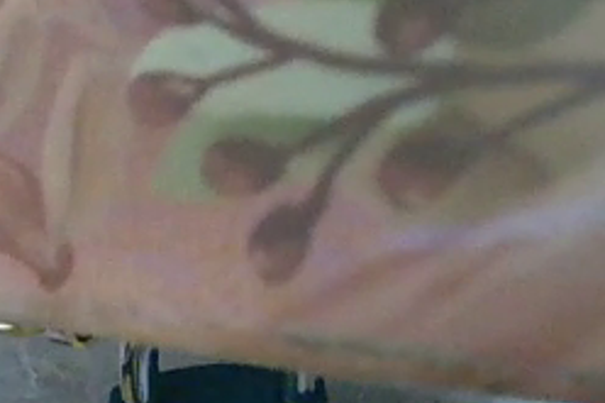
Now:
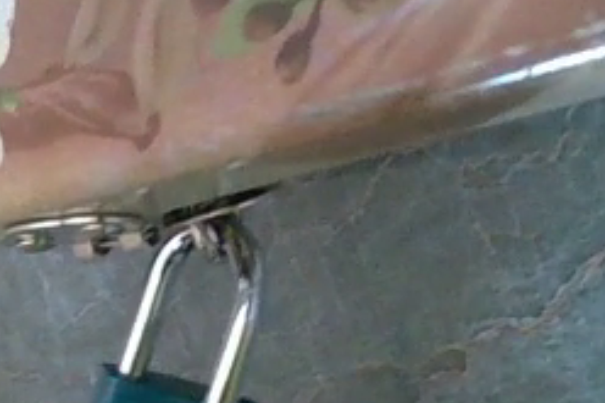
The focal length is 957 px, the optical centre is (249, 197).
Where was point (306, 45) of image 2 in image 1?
moved
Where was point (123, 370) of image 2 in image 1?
moved
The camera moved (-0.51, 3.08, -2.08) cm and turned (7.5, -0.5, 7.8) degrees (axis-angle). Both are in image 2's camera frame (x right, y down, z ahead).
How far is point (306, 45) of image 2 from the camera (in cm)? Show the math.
Match in image 1: it moved, so can't triangulate
Depth: about 6.5 cm
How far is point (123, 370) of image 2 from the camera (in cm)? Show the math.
Match in image 1: it moved, so can't triangulate
Depth: about 13.1 cm
